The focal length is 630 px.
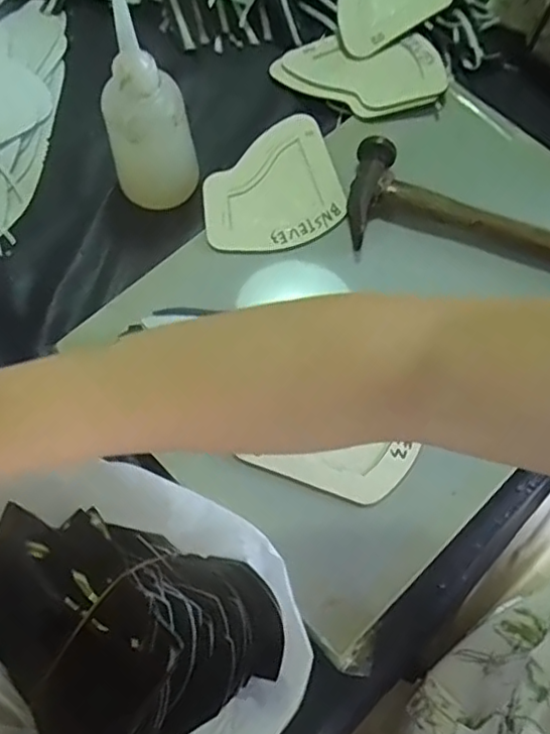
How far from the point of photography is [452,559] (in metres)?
0.414

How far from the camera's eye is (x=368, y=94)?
548 mm

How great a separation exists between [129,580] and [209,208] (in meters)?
0.298

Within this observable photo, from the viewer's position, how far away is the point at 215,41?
0.595 meters

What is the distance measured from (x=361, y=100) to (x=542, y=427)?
39.2 cm

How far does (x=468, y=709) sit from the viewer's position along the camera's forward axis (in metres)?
0.390

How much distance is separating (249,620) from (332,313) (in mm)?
184

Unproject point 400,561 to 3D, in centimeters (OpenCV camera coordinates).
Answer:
(8.2, 12.6, 40.4)

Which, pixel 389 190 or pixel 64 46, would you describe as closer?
pixel 389 190

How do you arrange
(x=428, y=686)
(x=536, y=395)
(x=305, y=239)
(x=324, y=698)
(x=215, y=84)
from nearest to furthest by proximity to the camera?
(x=536, y=395), (x=324, y=698), (x=428, y=686), (x=305, y=239), (x=215, y=84)

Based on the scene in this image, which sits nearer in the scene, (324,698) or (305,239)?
(324,698)

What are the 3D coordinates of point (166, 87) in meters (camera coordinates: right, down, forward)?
(-0.076, -0.195, 0.449)

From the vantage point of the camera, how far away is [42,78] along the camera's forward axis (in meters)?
0.565

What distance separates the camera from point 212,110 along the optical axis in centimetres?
57.3

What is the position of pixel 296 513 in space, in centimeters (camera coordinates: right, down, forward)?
(1.4, 9.6, 40.5)

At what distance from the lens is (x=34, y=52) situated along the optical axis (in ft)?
1.882

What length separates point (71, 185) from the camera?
0.531 m

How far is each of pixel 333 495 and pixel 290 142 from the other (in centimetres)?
29.5

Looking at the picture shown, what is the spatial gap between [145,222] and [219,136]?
10.7 cm

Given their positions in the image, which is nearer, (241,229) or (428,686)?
(428,686)

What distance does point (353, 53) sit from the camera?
0.575m

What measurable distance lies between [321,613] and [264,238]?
277 mm

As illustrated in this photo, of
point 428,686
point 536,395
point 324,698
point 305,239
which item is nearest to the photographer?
point 536,395
